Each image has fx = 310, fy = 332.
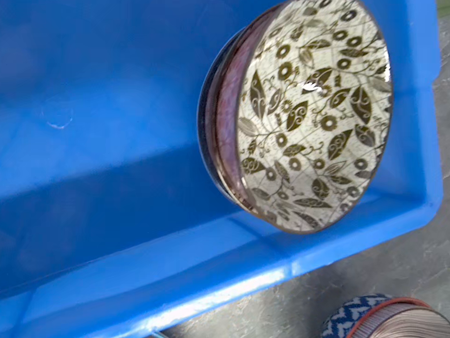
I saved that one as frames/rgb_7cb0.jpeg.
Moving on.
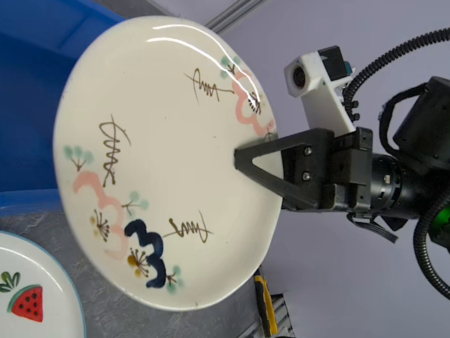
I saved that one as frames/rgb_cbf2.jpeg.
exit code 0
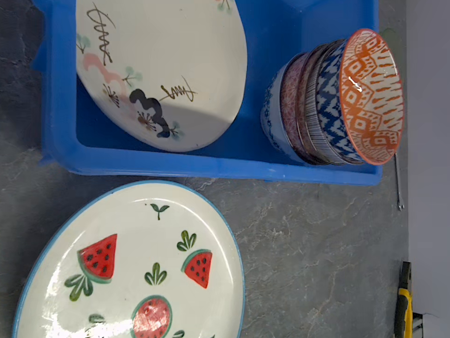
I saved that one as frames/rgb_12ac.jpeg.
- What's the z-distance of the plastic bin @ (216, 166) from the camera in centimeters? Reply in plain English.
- The estimated depth of the plastic bin @ (216, 166) from the camera is 21.6 centimetres.
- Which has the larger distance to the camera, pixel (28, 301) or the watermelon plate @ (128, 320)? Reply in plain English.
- Of pixel (28, 301) and the watermelon plate @ (128, 320), the one sitting further away is the watermelon plate @ (128, 320).
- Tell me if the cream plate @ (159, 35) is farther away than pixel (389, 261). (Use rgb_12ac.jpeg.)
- Nope
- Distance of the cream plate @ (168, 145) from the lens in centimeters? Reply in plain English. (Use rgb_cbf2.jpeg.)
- In camera coordinates, the cream plate @ (168, 145) has a depth of 23.3 centimetres.
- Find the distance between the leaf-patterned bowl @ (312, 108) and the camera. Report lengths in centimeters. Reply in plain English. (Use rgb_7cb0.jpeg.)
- The leaf-patterned bowl @ (312, 108) has a depth from the camera of 22.7 centimetres.
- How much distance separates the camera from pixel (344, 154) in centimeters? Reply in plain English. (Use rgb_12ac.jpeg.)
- Measured from the camera, pixel (344, 154) is 31.4 centimetres away.
